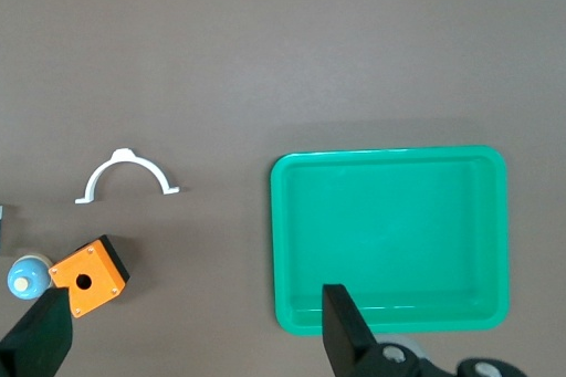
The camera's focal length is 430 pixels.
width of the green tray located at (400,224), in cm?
33.1 cm
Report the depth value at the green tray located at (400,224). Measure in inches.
24.7 in
